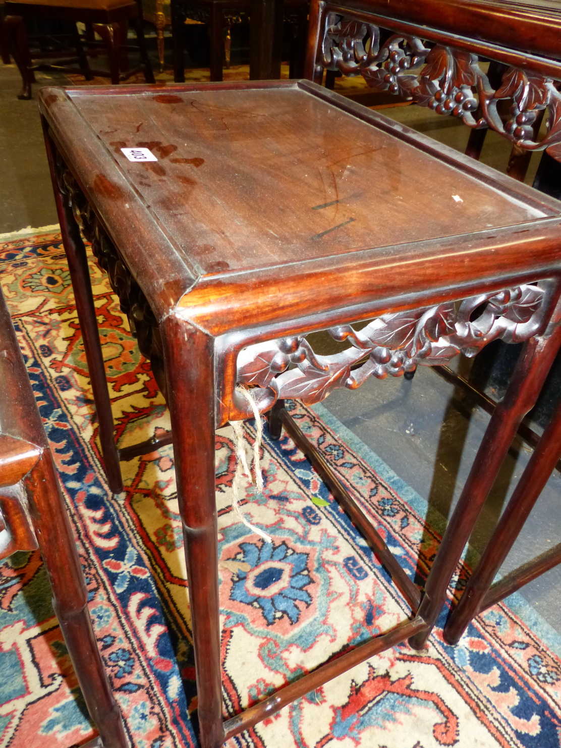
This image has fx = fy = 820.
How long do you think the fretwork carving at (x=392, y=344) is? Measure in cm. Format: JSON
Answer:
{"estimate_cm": 29.9}
